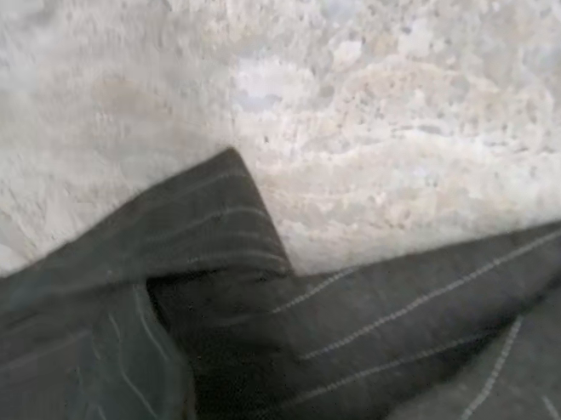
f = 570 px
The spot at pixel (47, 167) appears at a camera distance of 18.5 centimetres.
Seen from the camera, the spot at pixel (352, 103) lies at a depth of 14.6 centimetres.
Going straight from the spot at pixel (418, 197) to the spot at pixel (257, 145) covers 4.2 centimetres.
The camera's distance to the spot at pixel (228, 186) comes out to 14.9 centimetres.
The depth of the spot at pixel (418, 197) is 13.9 centimetres.
